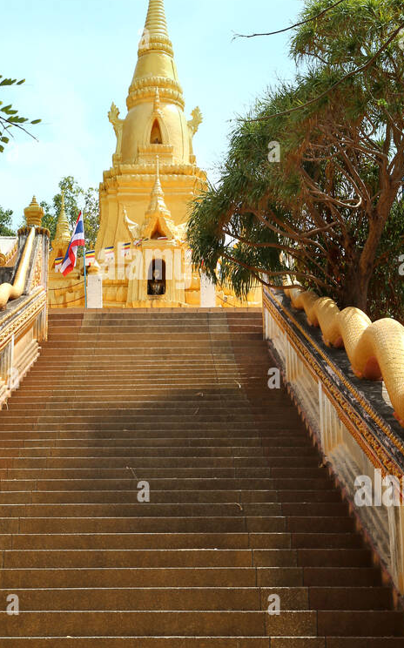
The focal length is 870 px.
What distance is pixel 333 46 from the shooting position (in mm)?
8472

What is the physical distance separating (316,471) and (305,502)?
0.71 m

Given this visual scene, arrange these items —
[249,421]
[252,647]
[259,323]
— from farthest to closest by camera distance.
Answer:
1. [259,323]
2. [249,421]
3. [252,647]

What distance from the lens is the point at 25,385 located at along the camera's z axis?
10.3 m

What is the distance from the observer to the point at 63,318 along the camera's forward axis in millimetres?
13295

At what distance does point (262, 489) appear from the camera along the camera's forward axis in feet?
23.1

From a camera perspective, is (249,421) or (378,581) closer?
(378,581)

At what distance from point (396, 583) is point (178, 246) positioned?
18.0m

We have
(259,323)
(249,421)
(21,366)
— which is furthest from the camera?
(259,323)

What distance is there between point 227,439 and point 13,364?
3.27 metres

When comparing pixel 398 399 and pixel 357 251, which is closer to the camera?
pixel 398 399

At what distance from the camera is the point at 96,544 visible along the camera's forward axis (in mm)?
6024

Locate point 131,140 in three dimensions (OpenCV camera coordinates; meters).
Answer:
(-2.42, -6.32, 29.85)

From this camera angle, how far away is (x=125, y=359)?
36.8ft

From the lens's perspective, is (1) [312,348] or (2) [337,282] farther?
(2) [337,282]

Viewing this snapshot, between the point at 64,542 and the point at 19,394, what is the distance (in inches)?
158

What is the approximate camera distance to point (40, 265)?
43.3ft

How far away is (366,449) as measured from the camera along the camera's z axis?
19.7 feet

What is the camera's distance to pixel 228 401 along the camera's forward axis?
31.2 ft

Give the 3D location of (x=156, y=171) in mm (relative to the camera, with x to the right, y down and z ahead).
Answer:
(-1421, -4742, 26906)

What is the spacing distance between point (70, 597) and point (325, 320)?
13.1ft

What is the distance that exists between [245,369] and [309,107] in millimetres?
3811

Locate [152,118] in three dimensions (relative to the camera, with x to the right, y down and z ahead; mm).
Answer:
(-1690, -7068, 29723)
